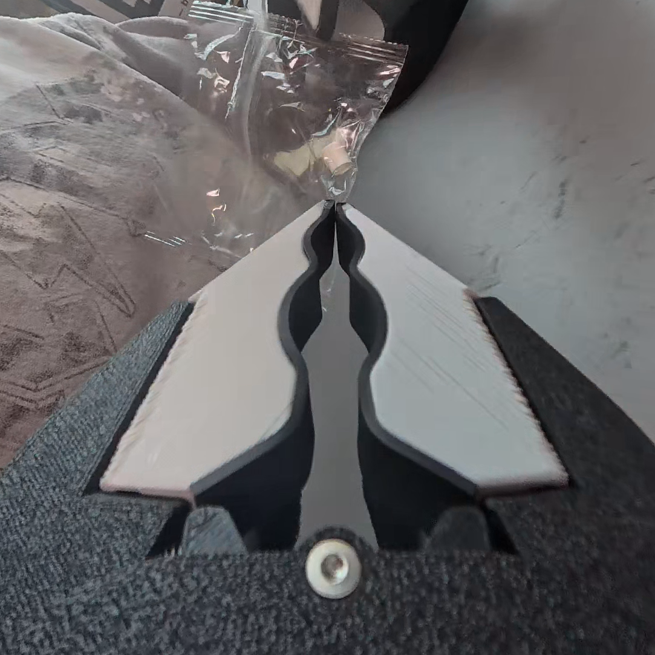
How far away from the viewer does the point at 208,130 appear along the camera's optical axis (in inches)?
14.65

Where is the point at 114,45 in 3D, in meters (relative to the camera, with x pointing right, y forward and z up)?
(-0.176, 0.374, 0.236)

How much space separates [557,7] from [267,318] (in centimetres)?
22.8

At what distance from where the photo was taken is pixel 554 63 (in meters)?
0.198

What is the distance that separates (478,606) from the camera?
5.3cm

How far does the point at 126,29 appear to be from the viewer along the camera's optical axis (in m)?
0.392

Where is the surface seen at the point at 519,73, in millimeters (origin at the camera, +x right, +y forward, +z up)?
(94, 218, 125)

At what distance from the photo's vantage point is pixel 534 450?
0.071m

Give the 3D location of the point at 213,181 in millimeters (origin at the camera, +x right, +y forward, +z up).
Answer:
(-82, 341, 109)

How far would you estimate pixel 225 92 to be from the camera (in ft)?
0.502

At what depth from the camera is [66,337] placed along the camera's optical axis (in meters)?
0.281

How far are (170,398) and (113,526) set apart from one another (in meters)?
0.019

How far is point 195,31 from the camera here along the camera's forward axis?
160 millimetres

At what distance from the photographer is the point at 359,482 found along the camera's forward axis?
21.4 cm
